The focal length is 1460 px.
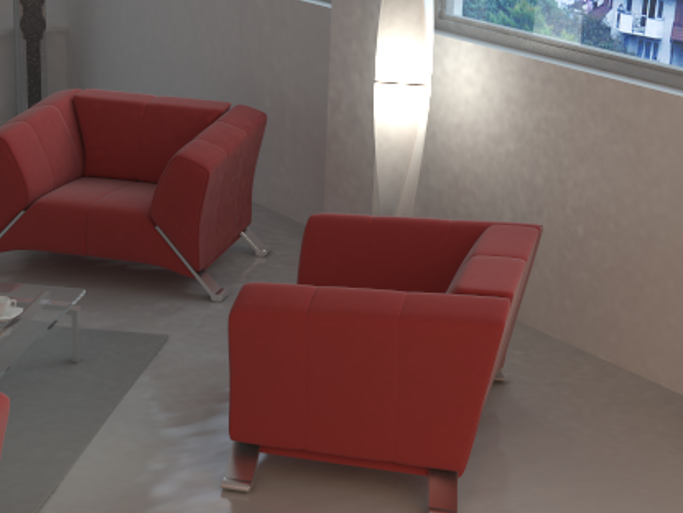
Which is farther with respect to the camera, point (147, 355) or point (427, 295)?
point (147, 355)

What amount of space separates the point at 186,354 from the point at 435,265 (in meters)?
1.19

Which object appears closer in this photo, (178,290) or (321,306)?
(321,306)

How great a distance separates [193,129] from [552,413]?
250 cm

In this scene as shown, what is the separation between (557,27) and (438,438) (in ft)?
7.46

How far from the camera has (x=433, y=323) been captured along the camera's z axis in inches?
184

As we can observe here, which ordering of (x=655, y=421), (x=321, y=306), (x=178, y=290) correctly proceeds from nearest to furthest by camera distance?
1. (x=321, y=306)
2. (x=655, y=421)
3. (x=178, y=290)

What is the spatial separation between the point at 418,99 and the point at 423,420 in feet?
6.55

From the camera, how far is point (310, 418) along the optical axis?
492 centimetres

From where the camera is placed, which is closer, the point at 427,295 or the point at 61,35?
the point at 427,295

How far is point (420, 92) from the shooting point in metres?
6.38

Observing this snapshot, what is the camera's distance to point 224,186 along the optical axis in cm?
687

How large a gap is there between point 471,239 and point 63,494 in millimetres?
1784

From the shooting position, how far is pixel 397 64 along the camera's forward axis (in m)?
6.36

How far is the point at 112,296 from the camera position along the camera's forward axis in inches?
265

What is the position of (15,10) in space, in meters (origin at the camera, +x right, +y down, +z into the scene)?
(-2.08, -1.58, 9.41)

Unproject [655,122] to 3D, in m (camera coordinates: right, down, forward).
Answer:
(1.25, -0.53, 5.77)

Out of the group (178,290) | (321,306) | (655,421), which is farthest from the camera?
(178,290)

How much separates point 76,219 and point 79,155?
683 mm

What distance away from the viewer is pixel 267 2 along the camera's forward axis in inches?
310

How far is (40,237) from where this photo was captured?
6781 mm

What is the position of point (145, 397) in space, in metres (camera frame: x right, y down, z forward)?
(-0.76, 0.54, 5.67)

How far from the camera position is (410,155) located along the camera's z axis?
21.3ft
